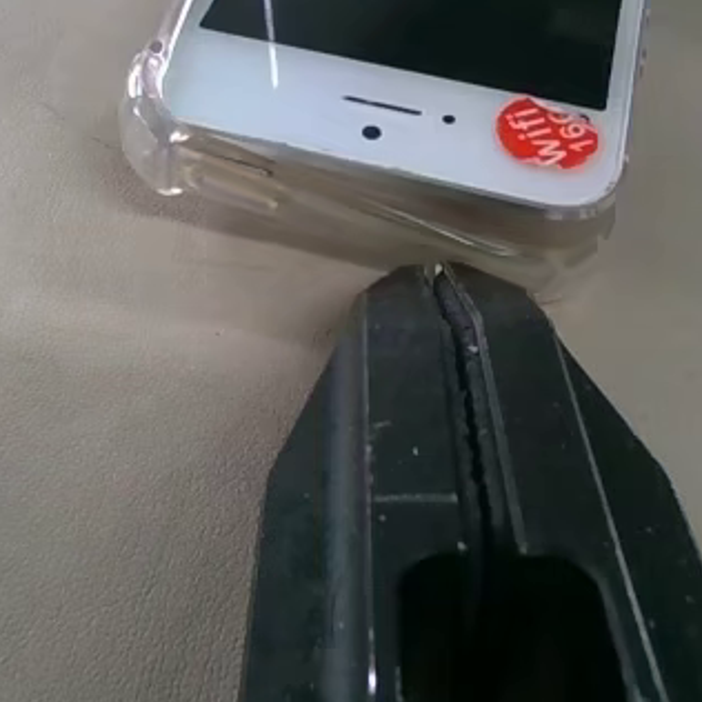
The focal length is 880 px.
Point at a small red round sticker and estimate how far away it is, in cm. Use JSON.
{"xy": [538, 134], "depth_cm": 10.3}
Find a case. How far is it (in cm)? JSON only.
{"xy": [292, 196], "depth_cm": 10.7}
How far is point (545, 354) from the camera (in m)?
0.079
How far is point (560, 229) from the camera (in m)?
0.101
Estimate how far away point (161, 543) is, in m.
0.085
